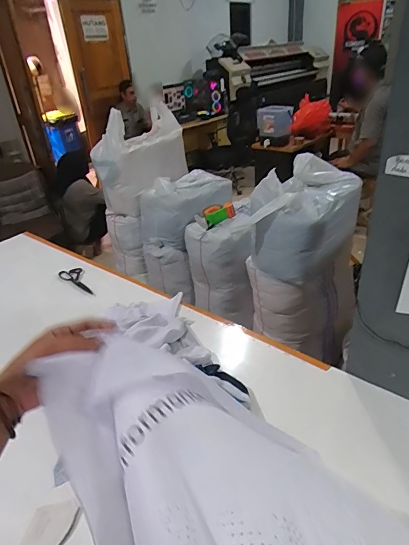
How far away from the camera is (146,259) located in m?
1.987

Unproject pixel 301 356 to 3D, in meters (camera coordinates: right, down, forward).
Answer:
(0.234, 0.203, 0.894)

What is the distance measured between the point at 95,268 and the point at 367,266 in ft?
3.104

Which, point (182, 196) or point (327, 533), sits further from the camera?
point (182, 196)

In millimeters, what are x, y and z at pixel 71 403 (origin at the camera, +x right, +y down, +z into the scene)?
(-144, 141, 402)

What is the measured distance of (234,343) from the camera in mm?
954

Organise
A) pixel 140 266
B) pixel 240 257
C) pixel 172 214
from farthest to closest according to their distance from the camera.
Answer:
pixel 140 266 → pixel 172 214 → pixel 240 257

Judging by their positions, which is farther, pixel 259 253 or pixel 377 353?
pixel 259 253

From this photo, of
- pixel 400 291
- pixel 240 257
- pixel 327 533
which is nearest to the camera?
pixel 327 533

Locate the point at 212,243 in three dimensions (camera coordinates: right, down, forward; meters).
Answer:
(0.034, -0.127, 1.633)

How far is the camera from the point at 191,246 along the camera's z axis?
1698 mm

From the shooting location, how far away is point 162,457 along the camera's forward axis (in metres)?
0.351

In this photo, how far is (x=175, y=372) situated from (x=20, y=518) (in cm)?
47.5

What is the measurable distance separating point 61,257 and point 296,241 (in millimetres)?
881

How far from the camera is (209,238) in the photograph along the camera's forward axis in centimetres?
163.6

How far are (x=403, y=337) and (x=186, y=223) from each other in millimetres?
1170

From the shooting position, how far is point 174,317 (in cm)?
105.0

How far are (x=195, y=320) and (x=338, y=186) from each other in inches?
32.28

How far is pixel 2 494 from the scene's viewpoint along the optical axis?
2.099 ft

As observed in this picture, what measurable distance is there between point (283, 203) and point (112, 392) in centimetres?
109.5

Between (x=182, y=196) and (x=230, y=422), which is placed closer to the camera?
(x=230, y=422)

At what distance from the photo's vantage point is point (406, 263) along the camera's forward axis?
64.2 centimetres

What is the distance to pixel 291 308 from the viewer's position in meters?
1.522
